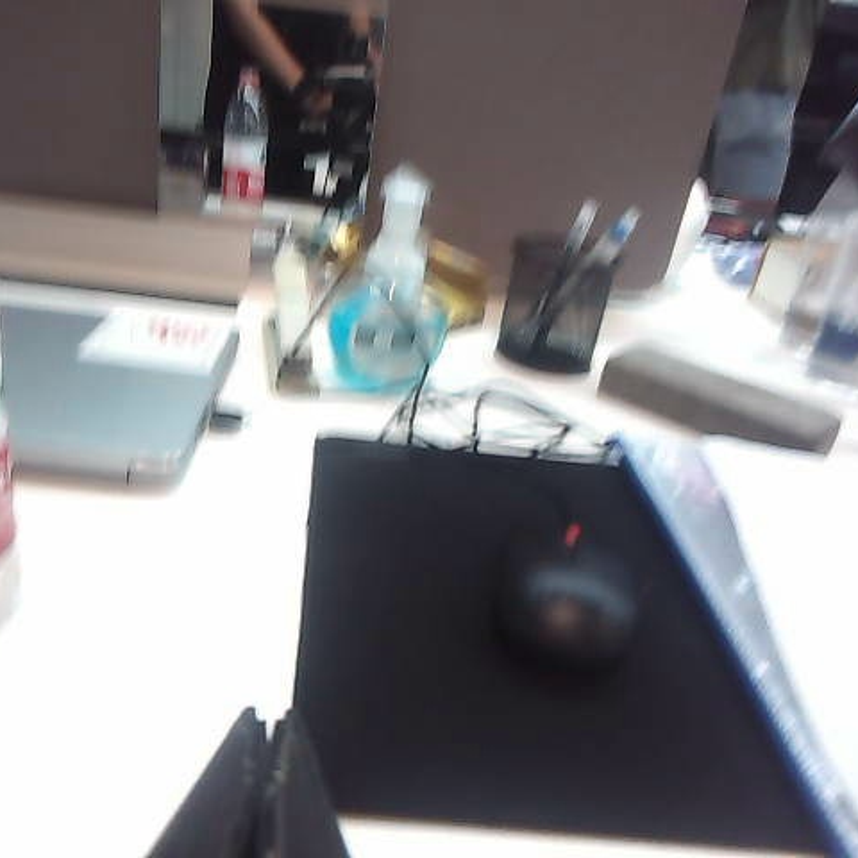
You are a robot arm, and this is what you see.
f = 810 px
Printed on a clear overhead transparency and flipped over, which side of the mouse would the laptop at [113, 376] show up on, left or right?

Right.

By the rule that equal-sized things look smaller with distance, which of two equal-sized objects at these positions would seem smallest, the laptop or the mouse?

The laptop.

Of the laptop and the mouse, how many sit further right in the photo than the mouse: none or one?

None.

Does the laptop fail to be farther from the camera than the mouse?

No.

